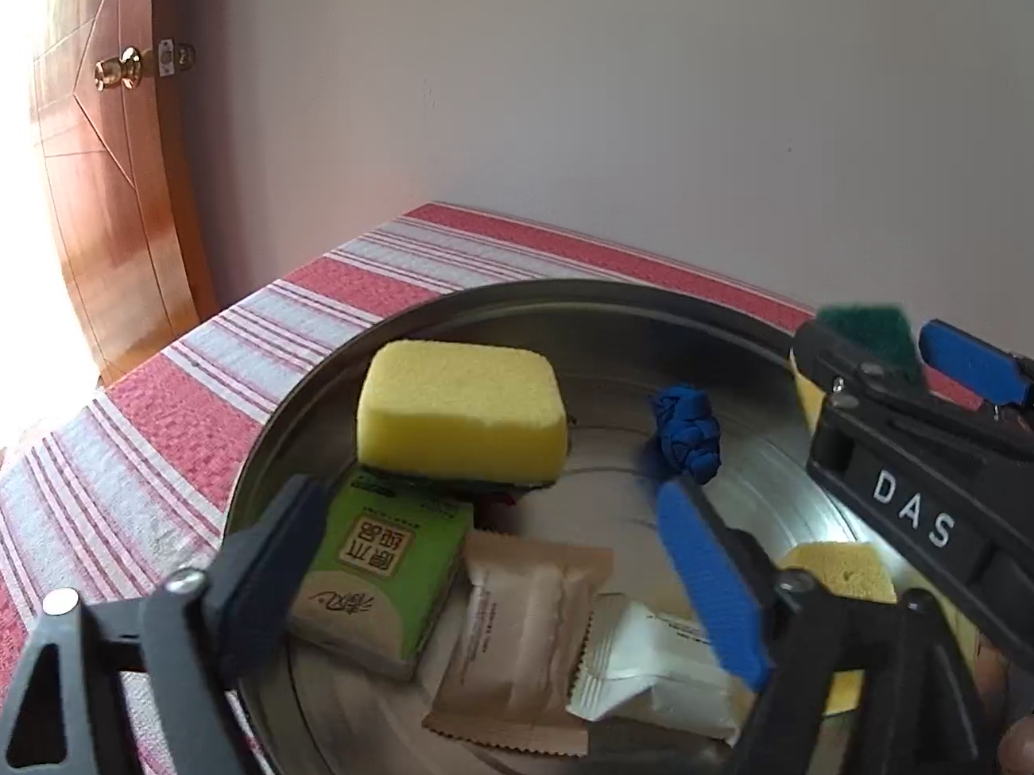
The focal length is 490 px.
In the photo, the white packet at pixel column 656, row 675 appears, relative to the round metal tray at pixel column 314, row 413, more to the right.
In the image, the green tissue pack is, relative to the white packet at pixel column 656, row 675, on the left.
The horizontal direction the round metal tray at pixel column 314, row 413 must move in the image to reach the brown snack packet at pixel column 528, row 643 is right.
